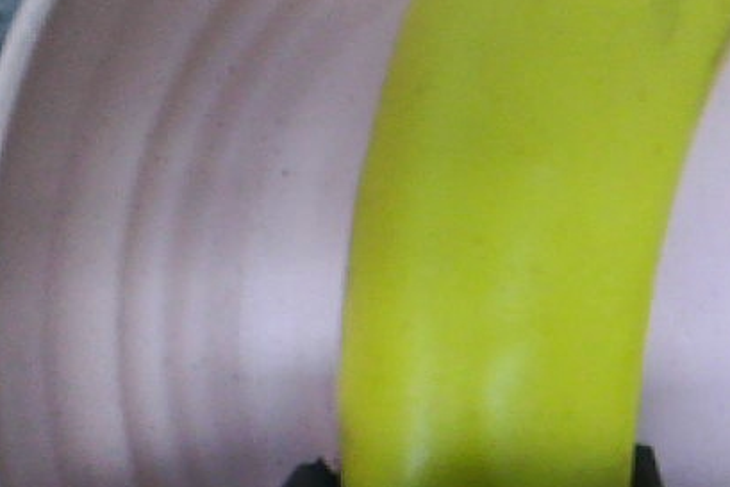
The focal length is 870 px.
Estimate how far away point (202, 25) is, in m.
0.119
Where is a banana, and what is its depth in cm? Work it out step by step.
Location: (550, 81)
Edge pixels: (345, 333), (638, 398)
Span in the image = sqrt((638 - 345)^2 + (398 - 333)^2) = 300 px
True span ≈ 3.7 cm
Depth = focal length * true span / span in the image = 870 * 3.7 / 300 = 10.7 cm
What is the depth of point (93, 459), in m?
0.114
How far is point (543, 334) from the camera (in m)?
0.100
